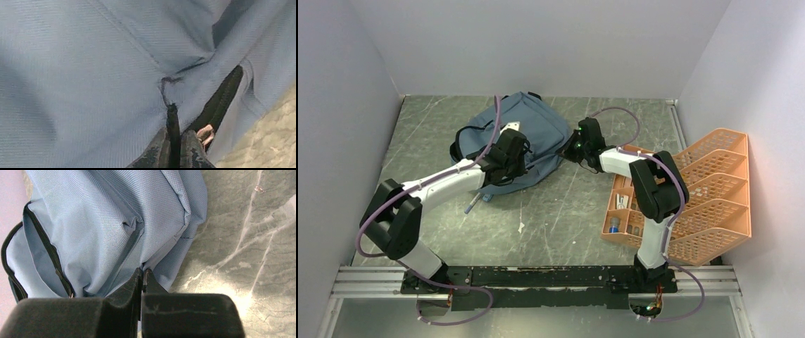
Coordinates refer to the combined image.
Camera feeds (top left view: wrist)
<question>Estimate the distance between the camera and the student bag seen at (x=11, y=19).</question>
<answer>18.6 cm</answer>
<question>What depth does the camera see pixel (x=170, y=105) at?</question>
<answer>19.4 cm</answer>
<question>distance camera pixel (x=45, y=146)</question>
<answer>19.2 cm</answer>
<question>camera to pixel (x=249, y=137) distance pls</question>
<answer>25.3 cm</answer>
